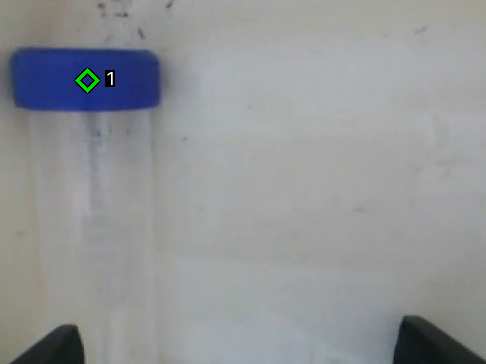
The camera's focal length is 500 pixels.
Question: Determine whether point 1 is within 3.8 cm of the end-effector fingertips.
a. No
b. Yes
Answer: a. No

